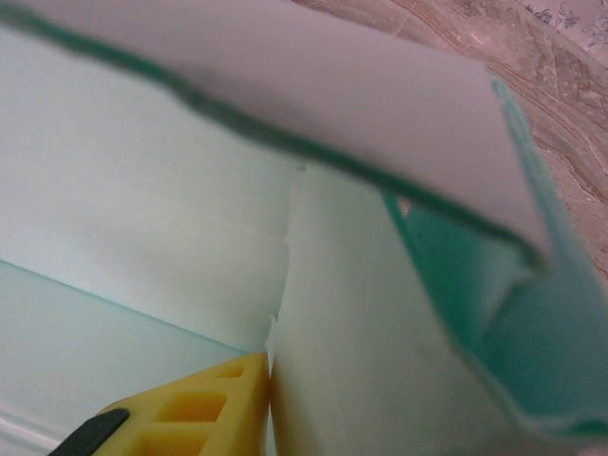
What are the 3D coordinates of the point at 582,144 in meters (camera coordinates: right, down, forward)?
(0.231, -0.070, 0.306)

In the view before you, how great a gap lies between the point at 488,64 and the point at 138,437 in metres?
0.343

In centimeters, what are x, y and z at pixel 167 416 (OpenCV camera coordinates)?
(-2.5, 3.4, 6.6)

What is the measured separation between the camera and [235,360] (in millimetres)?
84

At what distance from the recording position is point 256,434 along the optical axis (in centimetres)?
7.1

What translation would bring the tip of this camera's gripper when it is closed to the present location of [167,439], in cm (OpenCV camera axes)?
(-2.3, -0.1, -3.4)

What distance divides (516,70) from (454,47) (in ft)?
0.194

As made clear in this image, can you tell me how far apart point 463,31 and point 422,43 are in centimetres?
4.4

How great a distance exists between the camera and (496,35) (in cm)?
31.0

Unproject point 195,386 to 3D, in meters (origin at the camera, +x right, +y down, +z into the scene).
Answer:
(-0.022, 0.031, 0.074)

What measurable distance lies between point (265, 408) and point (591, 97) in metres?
0.386

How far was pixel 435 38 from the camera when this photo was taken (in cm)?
29.2

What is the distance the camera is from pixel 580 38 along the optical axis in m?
0.339

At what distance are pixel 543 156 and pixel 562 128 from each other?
0.121ft

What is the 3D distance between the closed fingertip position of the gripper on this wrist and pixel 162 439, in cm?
4.2

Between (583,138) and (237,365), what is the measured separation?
352mm

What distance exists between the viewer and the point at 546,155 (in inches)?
11.55

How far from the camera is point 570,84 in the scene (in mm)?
319

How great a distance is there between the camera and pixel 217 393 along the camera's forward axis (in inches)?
2.82

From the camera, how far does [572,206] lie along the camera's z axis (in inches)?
11.34
